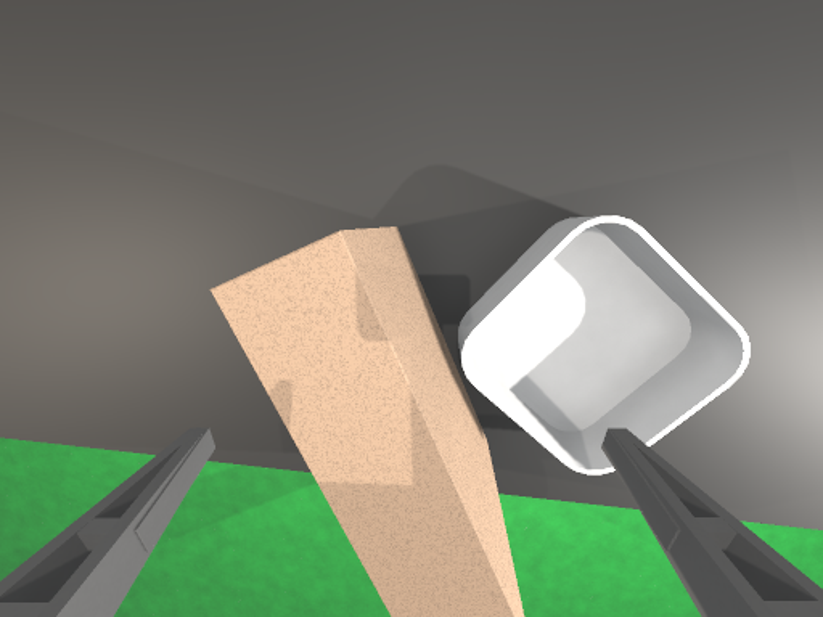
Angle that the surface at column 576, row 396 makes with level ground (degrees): 0
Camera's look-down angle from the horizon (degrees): 75
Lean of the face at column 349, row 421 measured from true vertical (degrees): 90
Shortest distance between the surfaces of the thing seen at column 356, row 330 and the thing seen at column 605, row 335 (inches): 0.5
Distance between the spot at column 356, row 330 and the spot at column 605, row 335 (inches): 11.1
